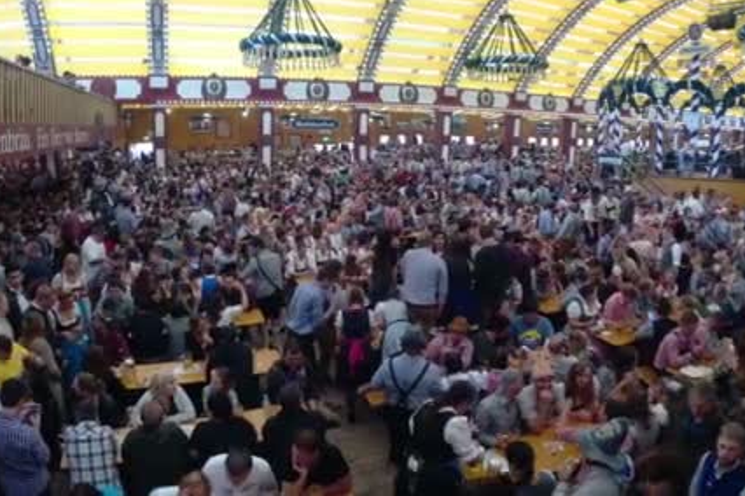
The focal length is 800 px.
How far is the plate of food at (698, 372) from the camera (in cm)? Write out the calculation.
Edge pixels: (678, 372), (714, 372)
Actual size ~ 27.2 cm
Size in the image = 714 - 678 = 36 px
Depth = focal length * actual size / size in the image = 800 * 27.2 / 36 = 604.4 cm
